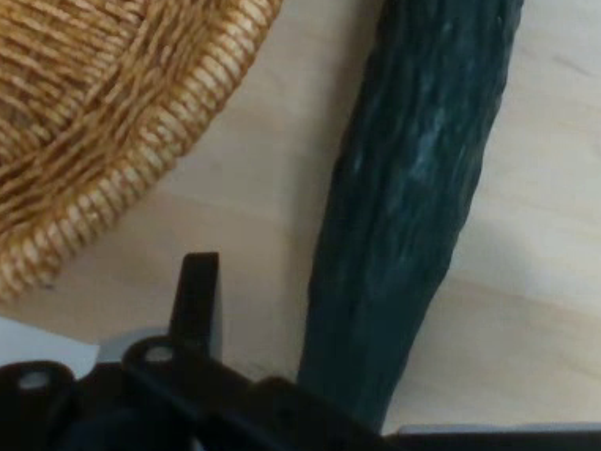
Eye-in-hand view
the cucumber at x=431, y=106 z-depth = 222 millimetres
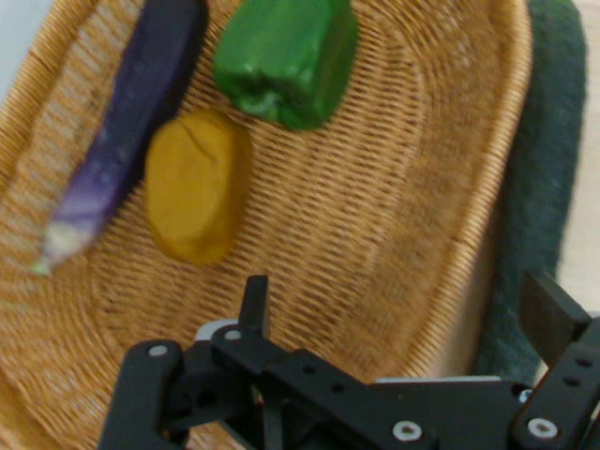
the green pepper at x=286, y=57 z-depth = 295 millimetres
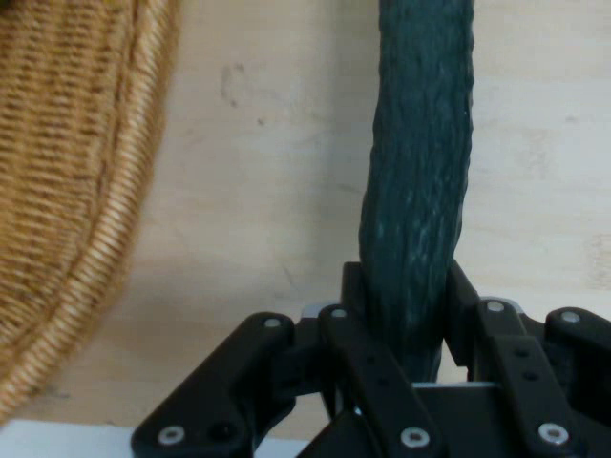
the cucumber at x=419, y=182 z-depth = 169 millimetres
